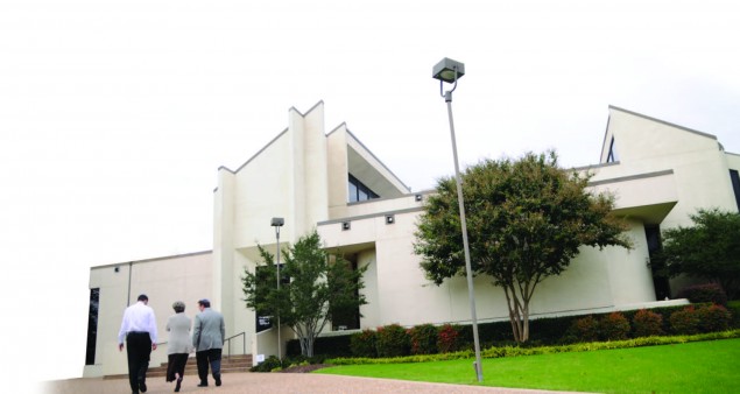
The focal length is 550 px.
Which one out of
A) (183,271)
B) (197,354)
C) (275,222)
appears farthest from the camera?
(183,271)

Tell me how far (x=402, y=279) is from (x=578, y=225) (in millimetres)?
6948

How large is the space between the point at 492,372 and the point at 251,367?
31.6ft

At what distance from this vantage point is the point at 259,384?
1023 cm

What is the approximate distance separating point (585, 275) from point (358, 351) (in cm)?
818

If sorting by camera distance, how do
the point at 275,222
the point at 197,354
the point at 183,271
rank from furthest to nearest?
the point at 183,271
the point at 275,222
the point at 197,354

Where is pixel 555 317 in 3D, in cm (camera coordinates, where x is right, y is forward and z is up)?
(613, 1806, -399)

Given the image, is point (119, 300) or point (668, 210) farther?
point (119, 300)

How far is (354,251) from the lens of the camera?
23.0 meters

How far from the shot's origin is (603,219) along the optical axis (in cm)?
1661

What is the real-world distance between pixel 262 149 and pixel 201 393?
1729 centimetres

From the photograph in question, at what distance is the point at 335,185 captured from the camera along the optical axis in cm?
2573

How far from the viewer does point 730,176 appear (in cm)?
2344

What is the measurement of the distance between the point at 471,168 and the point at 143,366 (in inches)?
495

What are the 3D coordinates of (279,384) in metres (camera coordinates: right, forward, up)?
(-1.66, 9.95, -3.41)

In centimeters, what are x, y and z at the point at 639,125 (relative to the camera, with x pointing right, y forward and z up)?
(1196, 2425, 318)

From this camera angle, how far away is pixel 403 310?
2025 centimetres

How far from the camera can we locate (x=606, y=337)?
1628 cm

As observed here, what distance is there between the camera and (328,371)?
14414 mm

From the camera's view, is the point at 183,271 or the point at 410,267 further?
the point at 183,271

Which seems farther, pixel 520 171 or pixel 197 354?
pixel 520 171

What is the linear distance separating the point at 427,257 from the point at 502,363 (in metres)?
6.61

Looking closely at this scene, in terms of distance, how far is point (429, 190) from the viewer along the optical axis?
83.5ft
